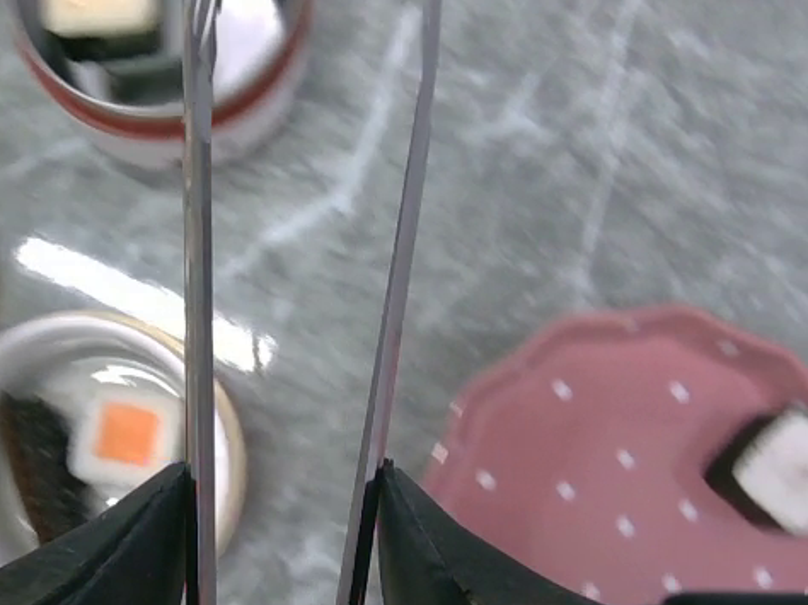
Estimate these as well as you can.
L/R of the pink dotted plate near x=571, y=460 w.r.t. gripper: right
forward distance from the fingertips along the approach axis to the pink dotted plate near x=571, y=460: 3.3 inches
